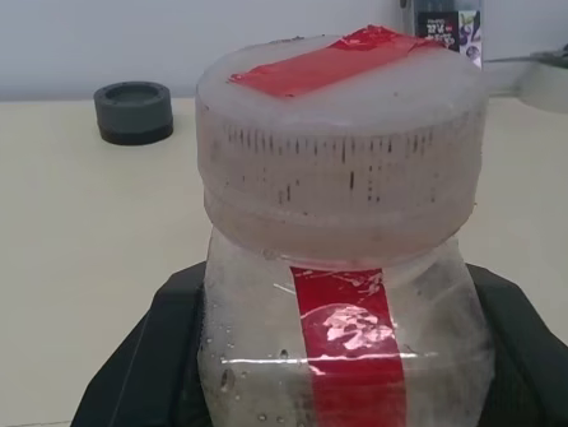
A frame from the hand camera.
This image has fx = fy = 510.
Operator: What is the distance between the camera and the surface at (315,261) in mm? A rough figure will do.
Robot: 64
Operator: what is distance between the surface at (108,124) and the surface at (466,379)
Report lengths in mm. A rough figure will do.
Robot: 401
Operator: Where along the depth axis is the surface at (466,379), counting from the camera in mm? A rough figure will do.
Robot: 64
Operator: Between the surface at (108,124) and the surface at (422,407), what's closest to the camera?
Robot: surface at (422,407)
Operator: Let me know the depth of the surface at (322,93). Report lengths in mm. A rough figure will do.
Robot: 62
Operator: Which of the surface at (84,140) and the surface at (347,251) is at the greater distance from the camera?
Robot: surface at (84,140)
